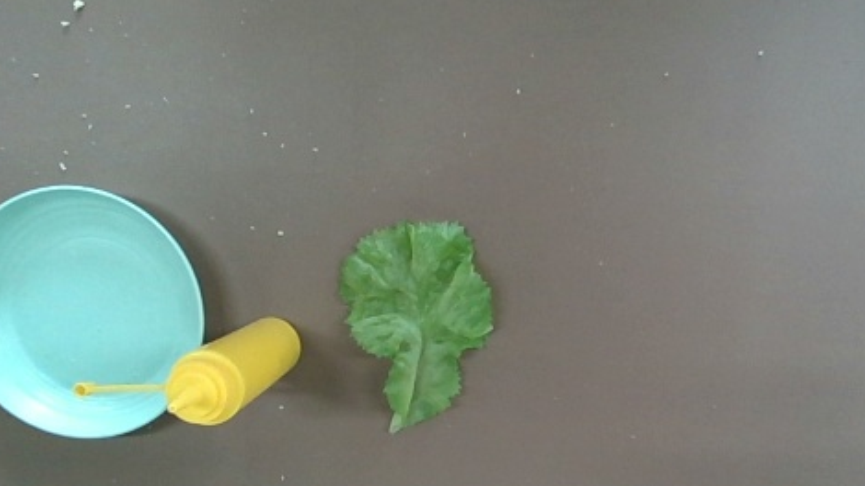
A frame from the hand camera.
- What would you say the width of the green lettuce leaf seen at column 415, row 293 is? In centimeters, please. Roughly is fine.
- Just about 11 centimeters.
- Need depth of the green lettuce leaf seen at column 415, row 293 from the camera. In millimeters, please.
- 557 millimeters or so.
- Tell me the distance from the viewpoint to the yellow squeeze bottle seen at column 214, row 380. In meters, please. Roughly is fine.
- Looks like 0.43 meters.
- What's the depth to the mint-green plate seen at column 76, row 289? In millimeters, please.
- 567 millimeters from the camera.
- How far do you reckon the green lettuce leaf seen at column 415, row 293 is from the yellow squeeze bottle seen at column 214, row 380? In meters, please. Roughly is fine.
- Estimated: 0.18 meters.
